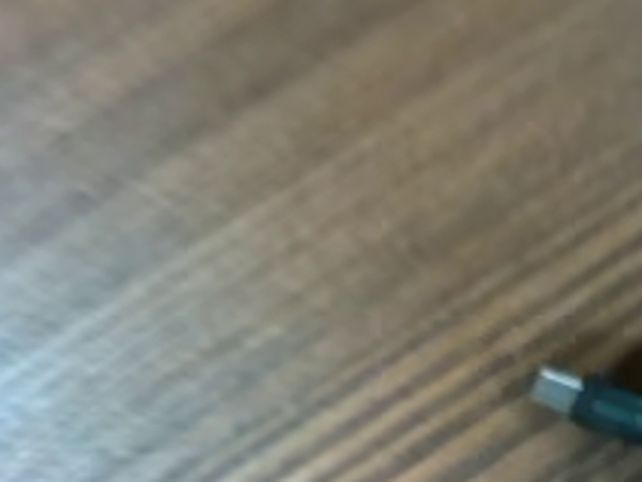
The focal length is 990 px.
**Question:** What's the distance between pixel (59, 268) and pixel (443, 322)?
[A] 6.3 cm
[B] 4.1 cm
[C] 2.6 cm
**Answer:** A

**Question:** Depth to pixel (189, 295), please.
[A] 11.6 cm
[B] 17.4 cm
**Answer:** B

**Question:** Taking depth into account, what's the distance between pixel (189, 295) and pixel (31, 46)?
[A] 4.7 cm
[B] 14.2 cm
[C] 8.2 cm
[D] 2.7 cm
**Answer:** A

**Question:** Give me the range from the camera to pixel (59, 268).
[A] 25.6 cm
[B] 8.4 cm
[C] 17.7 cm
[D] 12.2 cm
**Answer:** C

